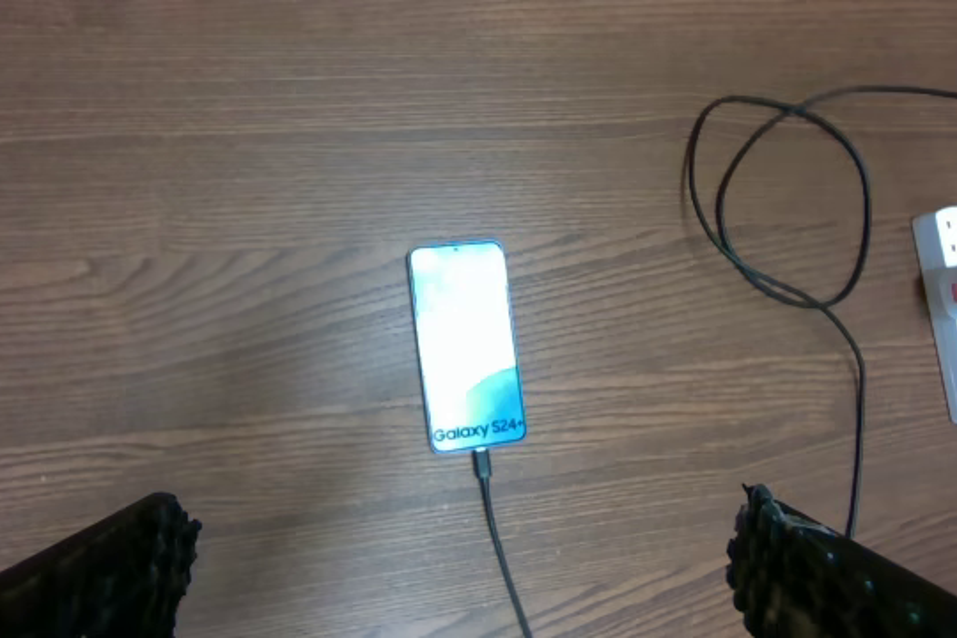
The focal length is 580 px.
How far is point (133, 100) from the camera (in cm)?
41.6
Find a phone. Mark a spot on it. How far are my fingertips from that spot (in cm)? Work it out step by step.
Where the fingertips would meet: pixel (462, 524), depth ≈ 9.5 cm
Phone: pixel (459, 282), depth ≈ 44.7 cm
Ahead = object depth - fingertip depth = 44.7 - 9.5 = 35.2 cm
Right of the fingertips ≈ -0.5 cm
Down from the fingertips ≈ -6.3 cm
Total distance = √(ahead² + right² + down²) = √(35.2² + (-0.5)² + (-6.3)²) = 35.8 cm
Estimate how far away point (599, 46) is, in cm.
50.7
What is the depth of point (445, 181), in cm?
46.2
